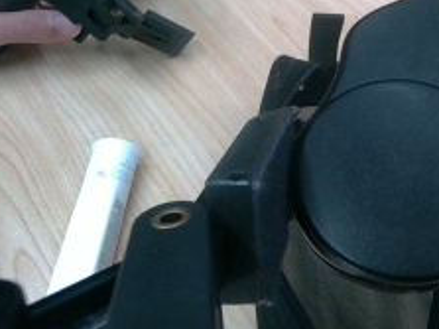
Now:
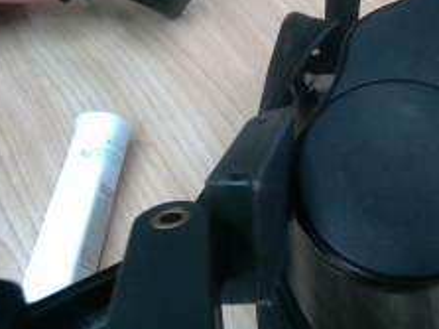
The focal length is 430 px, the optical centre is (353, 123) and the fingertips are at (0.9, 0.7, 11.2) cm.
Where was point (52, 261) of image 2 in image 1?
[75, 265]
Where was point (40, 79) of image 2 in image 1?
[55, 110]
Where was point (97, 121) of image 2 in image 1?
[111, 146]
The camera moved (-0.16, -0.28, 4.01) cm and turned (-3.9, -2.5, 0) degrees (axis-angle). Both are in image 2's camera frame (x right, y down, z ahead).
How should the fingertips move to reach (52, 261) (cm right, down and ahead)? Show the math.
Match in image 1: (75, 265)
Lens distortion: small
With the camera's turn undone = (75, 265) rotated by (3.9, 2.5, 0) degrees = (106, 230)
Disparity in x = 106 - 52 = 54 px
Pixels from centre = 106 - 353 = -247 px
Depth = (focal length · move right - pixels from centre · move ahead) / disparity = (430 · (-0.16) - (-247) · 4.01) / 54 = (-68.8 - (-990.47)) / 54 = 921.67 / 54 = 17.1 cm
Right of the camera = (x - centre x) · depth / focal length = (52 - 353) · 17.1 / 430 = -12.0 cm
Down from the camera = (y - centre y) · depth / focal length = (261 - 123) · 17.1 / 430 = 5.5 cm
Offset = (right, down, depth) - fingertips = (-12.0, 5.5, 17.1) - (0.9, 0.7, 11.2) = (-12.9, 4.8, 5.9) cm
Between the fingers? no
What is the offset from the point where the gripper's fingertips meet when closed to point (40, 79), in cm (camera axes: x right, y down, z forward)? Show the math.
Match in image 1: (55, 110)
Lens distortion: small
With the camera's turn undone = (55, 110) rotated by (3.9, 2.5, 0) degrees = (81, 81)
Disparity in x = 81 - 40 = 41 px
Pixels from centre = 81 - 353 = -272 px
Depth = (focal length · move right - pixels from centre · move ahead) / disparity = (430 · (-0.16) - (-272) · 4.01) / 41 = (-68.8 - (-1090.72)) / 41 = 1021.92 / 41 = 24.9 cm
Right of the camera ≈ -18.4 cm
Down from the camera ≈ -2.6 cm
Offset = (right, down, depth) - fingertips = (-18.4, -2.6, 24.9) - (0.9, 0.7, 11.2) = (-19.3, -3.3, 13.7) cm
Between the fingers? no
